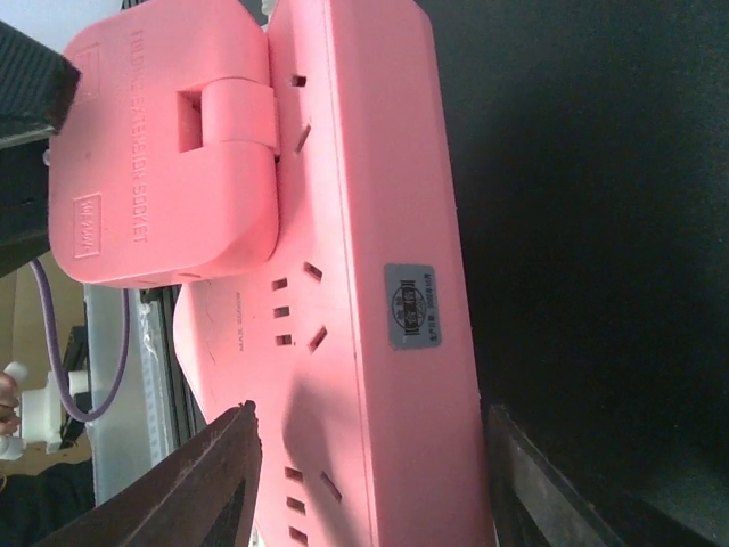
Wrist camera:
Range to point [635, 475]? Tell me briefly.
Measured from the camera, point [635, 475] is 97 mm away.
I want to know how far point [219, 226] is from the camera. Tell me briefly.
The distance between the lens and point [219, 226] is 88 mm.
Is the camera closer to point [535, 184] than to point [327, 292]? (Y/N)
N
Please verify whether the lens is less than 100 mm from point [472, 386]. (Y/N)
Y
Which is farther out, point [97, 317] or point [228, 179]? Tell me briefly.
Given point [97, 317] and point [228, 179], the farther one from the lens is point [97, 317].
